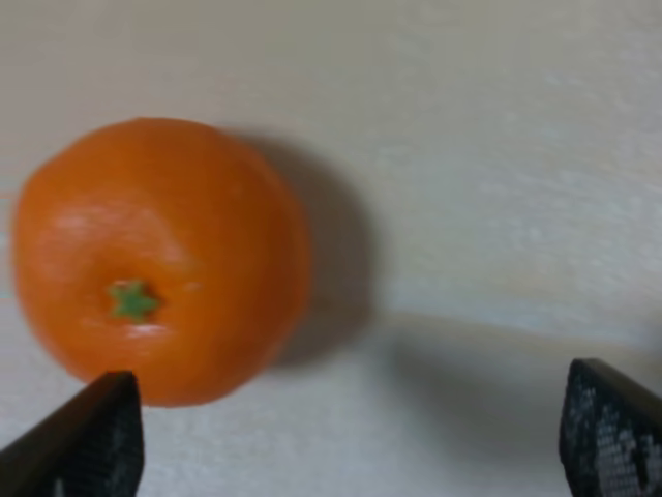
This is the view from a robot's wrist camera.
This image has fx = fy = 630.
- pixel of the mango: not in the image
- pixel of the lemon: lemon not found
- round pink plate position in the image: not visible
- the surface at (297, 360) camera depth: 205 mm
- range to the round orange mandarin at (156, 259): 142 mm
